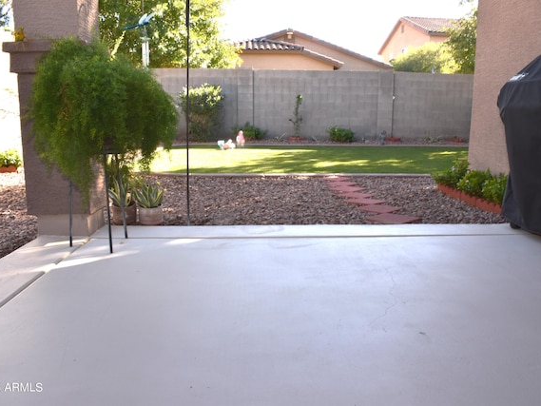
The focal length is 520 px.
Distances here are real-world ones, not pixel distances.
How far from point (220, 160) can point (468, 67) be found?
45.3 ft

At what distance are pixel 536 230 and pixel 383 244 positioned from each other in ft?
4.66

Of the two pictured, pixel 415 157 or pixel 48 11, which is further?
pixel 415 157

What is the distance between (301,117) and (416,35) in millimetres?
25761

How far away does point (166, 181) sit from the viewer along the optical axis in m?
9.01

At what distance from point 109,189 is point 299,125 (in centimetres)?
1192

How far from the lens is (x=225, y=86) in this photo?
1668cm

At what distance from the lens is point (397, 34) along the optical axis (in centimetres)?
4409

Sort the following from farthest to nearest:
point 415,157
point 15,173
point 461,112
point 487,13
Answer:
point 461,112, point 415,157, point 15,173, point 487,13

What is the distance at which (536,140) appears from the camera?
4.57 m

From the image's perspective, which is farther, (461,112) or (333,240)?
(461,112)

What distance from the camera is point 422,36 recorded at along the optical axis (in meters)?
37.4

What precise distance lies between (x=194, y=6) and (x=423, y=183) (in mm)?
14068

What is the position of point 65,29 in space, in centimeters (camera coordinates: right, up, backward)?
(-187, 158, -477)

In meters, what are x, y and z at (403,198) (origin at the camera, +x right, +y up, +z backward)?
(1.90, 0.07, -7.42)

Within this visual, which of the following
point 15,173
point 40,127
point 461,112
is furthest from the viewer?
point 461,112

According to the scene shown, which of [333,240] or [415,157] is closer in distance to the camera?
[333,240]

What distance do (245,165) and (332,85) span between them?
7.36 m

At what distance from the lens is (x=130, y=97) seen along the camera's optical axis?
4.39m

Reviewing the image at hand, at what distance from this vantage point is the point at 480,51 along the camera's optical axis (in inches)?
296

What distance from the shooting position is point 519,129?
478cm

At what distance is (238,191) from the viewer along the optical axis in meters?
7.92

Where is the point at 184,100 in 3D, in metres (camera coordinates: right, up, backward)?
(-2.51, 3.02, -15.36)
